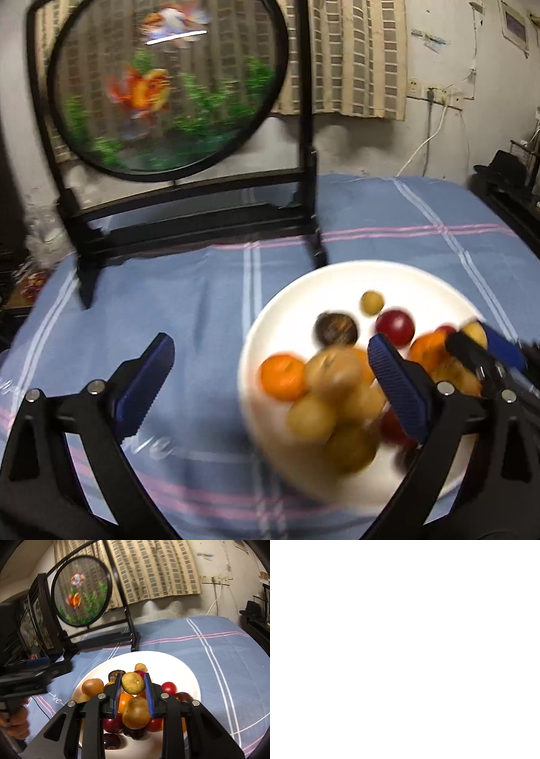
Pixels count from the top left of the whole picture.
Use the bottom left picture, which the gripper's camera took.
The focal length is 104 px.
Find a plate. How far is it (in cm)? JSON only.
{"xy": [168, 661], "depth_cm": 21.6}
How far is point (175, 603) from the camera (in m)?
0.815
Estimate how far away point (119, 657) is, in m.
0.278
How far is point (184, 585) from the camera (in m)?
0.619
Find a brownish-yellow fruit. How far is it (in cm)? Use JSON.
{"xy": [132, 682], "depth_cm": 10.2}
